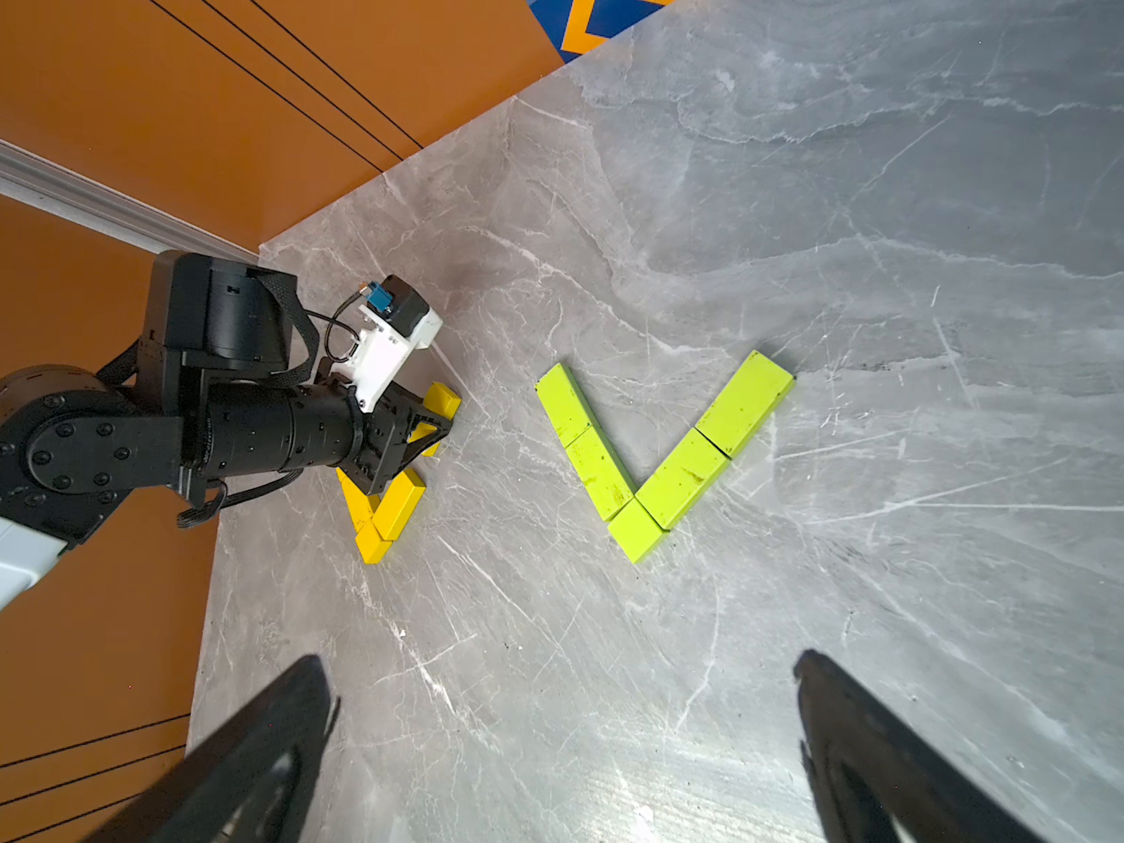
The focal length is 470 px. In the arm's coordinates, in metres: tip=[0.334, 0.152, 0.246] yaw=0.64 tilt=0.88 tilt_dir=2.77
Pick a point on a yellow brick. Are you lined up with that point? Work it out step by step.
Yellow brick: pixel (443, 400)
Going straight down, the gripper lands at: (773, 590)
Gap right in the picture ≈ -0.279 m
Gap up in the picture ≈ 0.148 m
Picture right, in the arm's axes = (cos(yaw), sin(yaw)) = (cos(0.64), sin(0.64)) = (0.802, 0.597)
Picture up, in the arm's axes = (-sin(yaw), cos(yaw)) = (-0.597, 0.802)
Move = gap right × picture right + gap up × picture up = -0.279 × (0.802, 0.597) + 0.148 × (-0.597, 0.802) = (-0.312, -0.048) m
Goal = tip + move = (0.334, 0.152) + (-0.312, -0.048) = (0.022, 0.104) m
Length of the move = √((-0.312)² + (-0.048)²) = 0.316 m
Lined up (within 0.02 m)? 0.316 ≥ 0.02, so no
